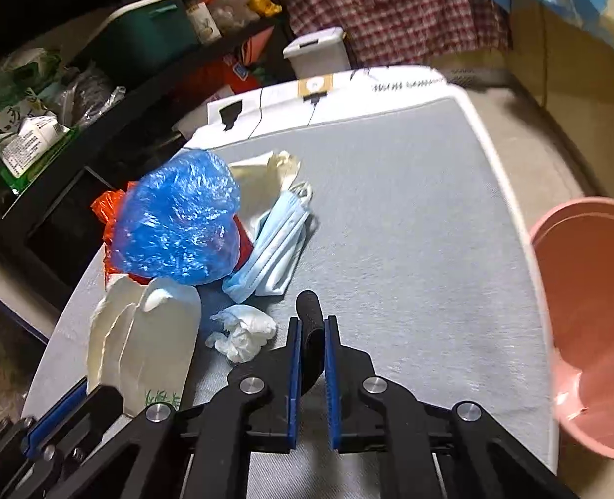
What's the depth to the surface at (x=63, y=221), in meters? I'd say 0.390 metres.
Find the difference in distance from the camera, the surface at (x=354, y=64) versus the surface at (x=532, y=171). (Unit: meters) Looks like 0.376 metres.
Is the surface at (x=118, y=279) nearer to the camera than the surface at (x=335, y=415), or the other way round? The closer one is the surface at (x=335, y=415).
